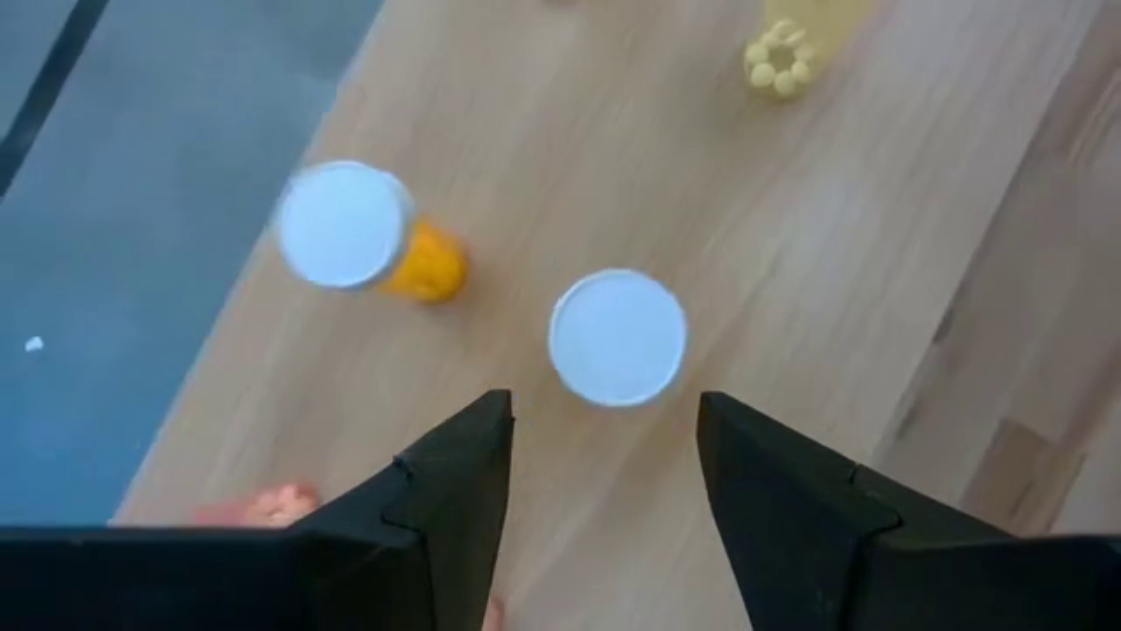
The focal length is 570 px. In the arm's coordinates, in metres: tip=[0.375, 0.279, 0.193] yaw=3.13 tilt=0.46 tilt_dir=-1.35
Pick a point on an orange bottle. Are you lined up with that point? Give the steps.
Orange bottle: at (615, 337)
Spot straight below the gripper: (616, 419)
Offset right in the picture ≈ 0.001 m
Offset up in the picture ≈ 0.015 m
Picture right, in the arm's axes = (cos(yaw), sin(yaw)) = (cos(3.13), sin(3.13)) = (-1.000, 0.012)
Picture up, in the arm's axes = (-sin(yaw), cos(yaw)) = (-0.012, -1.000)
Move = offset right × picture right + offset up × picture up = 0.001 × (-1.000, 0.012) + 0.015 × (-0.012, -1.000) = (-0.001, -0.015) m
Goal = tip + move = (0.375, 0.279) + (-0.001, -0.015) = (0.374, 0.264) m
Length of the move = √((-0.001)² + (-0.015)²) = 0.015 m
Lined up (within 0.02 m)? 0.015 < 0.02, so yes
